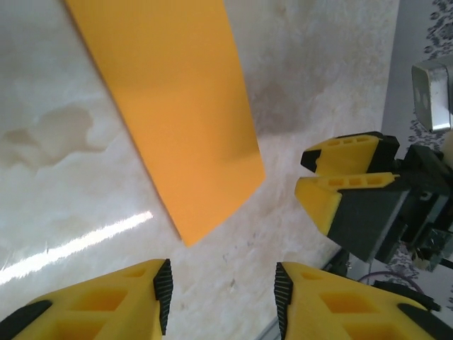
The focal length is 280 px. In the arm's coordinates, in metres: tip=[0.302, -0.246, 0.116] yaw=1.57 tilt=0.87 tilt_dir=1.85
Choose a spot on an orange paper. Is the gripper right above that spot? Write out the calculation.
Orange paper: at (164, 54)
Spot straight below the gripper: (91, 203)
Gap right in the picture ≈ 0.053 m
Gap up in the picture ≈ 0.085 m
Picture right, in the arm's axes = (cos(yaw), sin(yaw)) = (cos(1.57), sin(1.57)) = (0.001, 1.000)
Picture up, in the arm's axes = (-sin(yaw), cos(yaw)) = (-1.000, 0.001)
Move = gap right · picture right + gap up · picture up = 0.053 · (0.001, 1.000) + 0.085 · (-1.000, 0.001) = (-0.085, 0.053) m
New position = tip + move = (0.302, -0.246) + (-0.085, 0.053) = (0.217, -0.193) m
Distance to move = √((-0.085)² + 0.053²) = 0.100 m
Lined up (within 0.02 m)? 0.100 ≥ 0.02, so no
